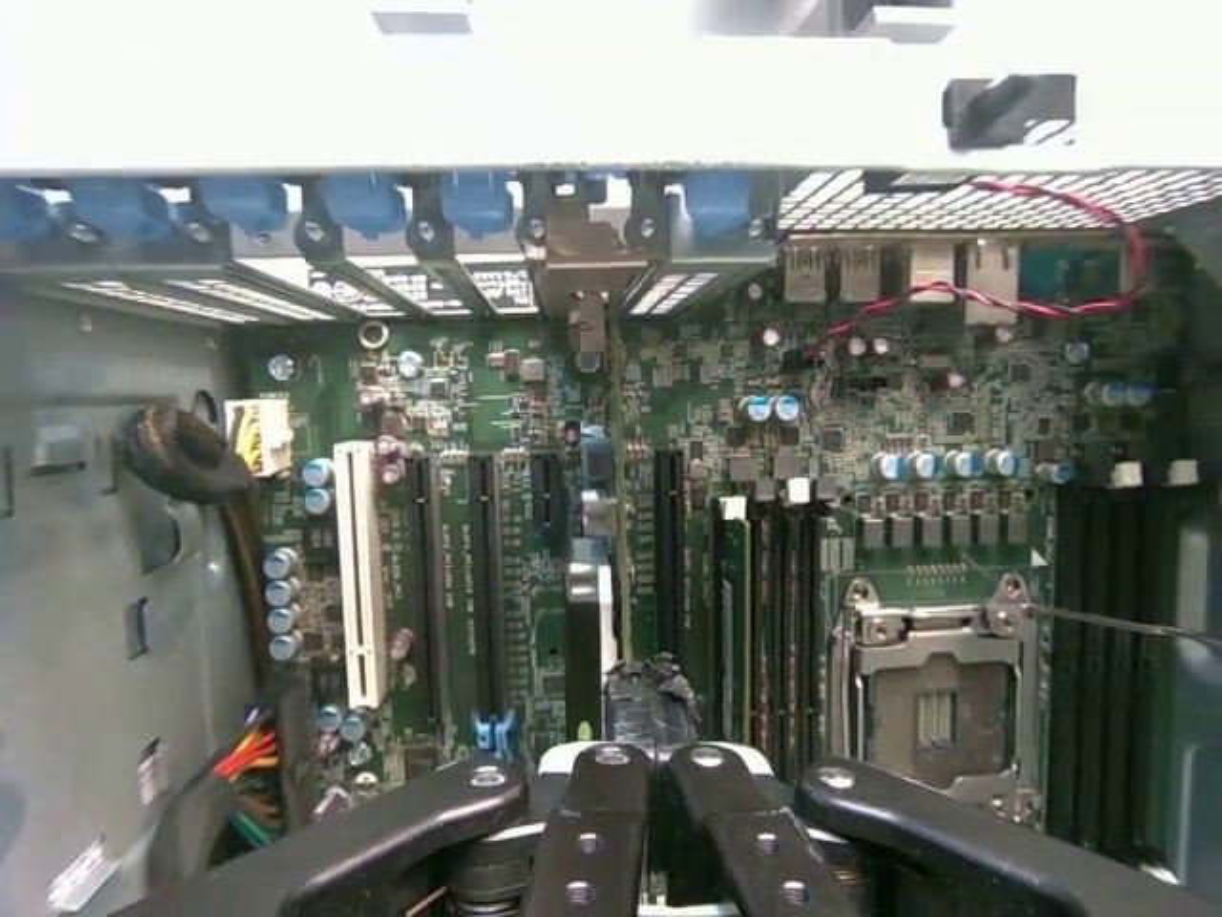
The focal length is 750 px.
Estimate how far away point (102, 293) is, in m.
0.16
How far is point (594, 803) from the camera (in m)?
0.10
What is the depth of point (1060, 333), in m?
0.26
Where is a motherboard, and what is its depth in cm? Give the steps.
Location: (804, 516)
Edge pixels: (265, 510), (1055, 533)
Span in the image = √((1055 − 265)² + (533 − 510)²) = 790 px
Real span ≈ 27.3 cm
Depth = focal length × real span ÷ span in the image = 750 × 27.3 ÷ 790 = 25.9 cm
